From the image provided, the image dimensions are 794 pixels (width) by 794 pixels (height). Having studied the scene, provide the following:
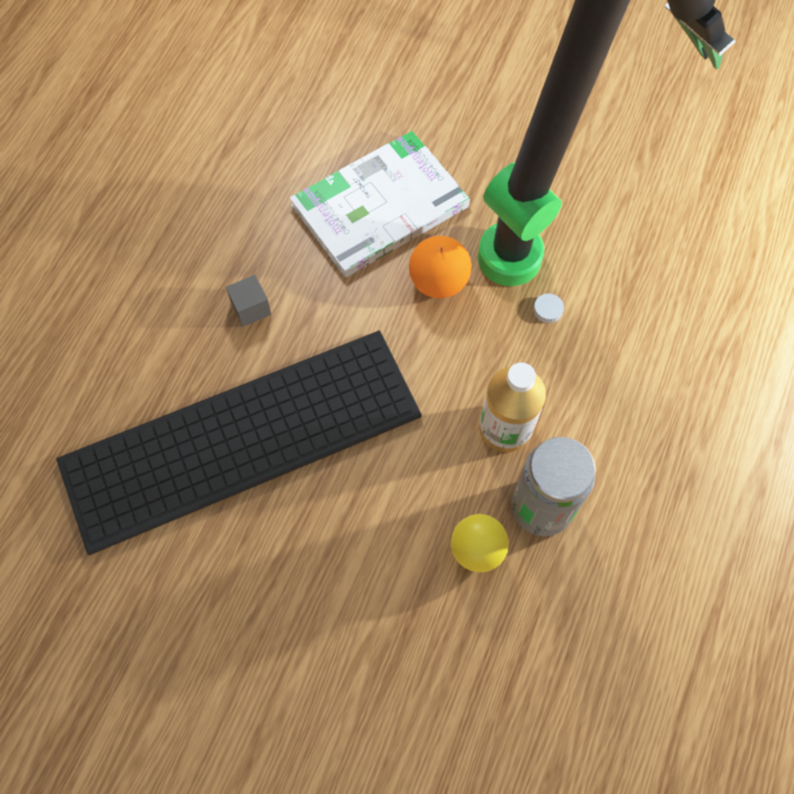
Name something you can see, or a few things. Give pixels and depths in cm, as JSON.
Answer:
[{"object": "jar", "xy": [553, 486], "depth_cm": 99.9}, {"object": "cap", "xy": [548, 308], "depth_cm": 123.9}]

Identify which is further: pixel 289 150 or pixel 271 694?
pixel 289 150

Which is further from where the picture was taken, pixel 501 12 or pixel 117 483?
pixel 501 12

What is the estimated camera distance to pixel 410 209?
1290 millimetres

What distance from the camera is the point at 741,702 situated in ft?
3.467

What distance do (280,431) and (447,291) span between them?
27.9cm

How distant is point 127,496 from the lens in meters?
1.131

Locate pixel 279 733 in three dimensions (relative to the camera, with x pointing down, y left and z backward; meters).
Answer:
(0.372, 0.130, -1.040)

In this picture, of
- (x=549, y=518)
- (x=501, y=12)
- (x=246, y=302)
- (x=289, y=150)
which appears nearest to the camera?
(x=549, y=518)

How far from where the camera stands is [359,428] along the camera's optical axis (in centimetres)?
116.5

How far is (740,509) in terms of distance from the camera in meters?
1.145

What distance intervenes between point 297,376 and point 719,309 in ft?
1.862

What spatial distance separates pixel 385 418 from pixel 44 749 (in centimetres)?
53.7

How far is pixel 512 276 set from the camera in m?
1.237

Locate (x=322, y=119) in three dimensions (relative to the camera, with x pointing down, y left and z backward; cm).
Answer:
(-40.5, 10.8, -137.2)

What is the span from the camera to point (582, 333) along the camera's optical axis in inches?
48.72

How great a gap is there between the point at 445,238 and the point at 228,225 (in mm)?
310

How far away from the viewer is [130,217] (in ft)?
4.277
